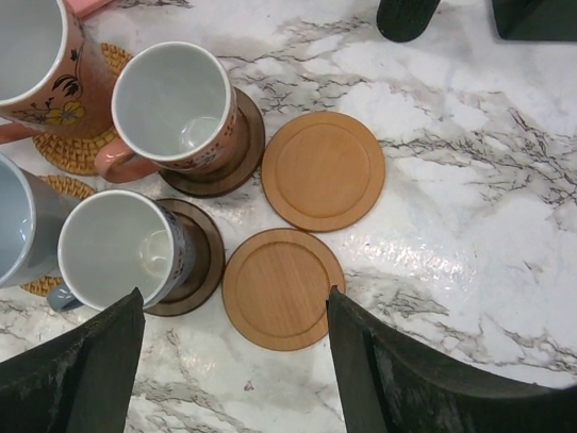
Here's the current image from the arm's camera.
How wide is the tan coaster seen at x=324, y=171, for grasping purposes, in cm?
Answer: 9
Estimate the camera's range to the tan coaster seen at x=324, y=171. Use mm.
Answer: 307
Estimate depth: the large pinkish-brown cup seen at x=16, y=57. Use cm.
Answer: 28
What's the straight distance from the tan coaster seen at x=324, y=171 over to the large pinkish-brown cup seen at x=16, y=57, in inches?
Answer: 9
